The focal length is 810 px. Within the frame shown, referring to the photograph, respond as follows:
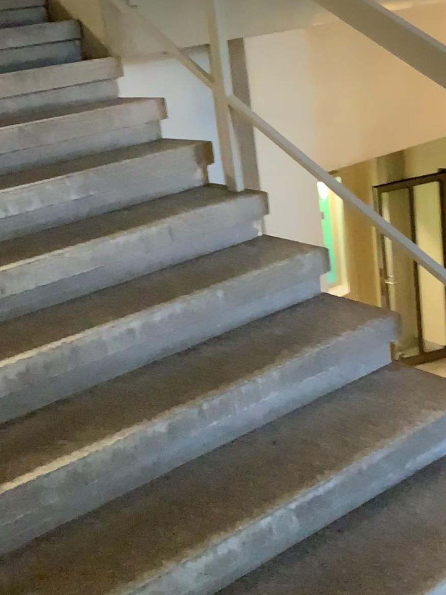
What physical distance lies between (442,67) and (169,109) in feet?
6.94

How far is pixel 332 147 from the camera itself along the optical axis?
4685 millimetres

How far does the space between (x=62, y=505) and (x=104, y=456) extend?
150 mm

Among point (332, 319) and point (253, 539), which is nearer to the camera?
point (253, 539)

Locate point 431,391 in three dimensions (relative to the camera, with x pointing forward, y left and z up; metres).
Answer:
(2.36, -0.60, -0.27)

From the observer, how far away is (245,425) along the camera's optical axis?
219cm

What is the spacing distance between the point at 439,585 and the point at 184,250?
127cm

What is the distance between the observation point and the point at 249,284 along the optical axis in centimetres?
246

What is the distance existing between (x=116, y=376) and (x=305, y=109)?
265 centimetres

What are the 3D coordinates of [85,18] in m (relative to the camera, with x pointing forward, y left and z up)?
(3.38, 0.59, 1.19)

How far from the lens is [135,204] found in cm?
278

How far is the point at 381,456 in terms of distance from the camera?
2.10 metres

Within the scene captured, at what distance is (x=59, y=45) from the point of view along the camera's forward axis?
334cm

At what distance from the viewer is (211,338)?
244 cm

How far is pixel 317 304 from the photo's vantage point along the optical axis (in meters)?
2.61

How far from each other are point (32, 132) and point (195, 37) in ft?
3.51

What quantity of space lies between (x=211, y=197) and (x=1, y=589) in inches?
59.0

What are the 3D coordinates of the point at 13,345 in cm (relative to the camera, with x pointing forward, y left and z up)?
(214, 56, -13)

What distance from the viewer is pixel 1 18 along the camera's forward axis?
337 cm
